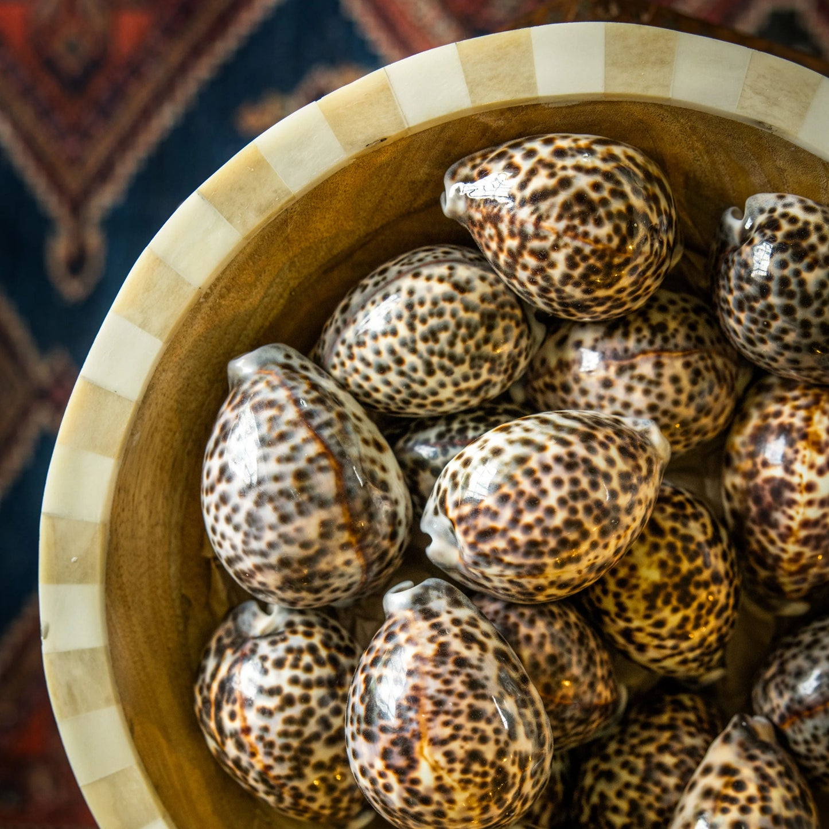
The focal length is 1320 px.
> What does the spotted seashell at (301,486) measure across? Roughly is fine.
6 cm or so.
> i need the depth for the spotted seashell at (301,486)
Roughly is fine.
Looks like 38 cm.
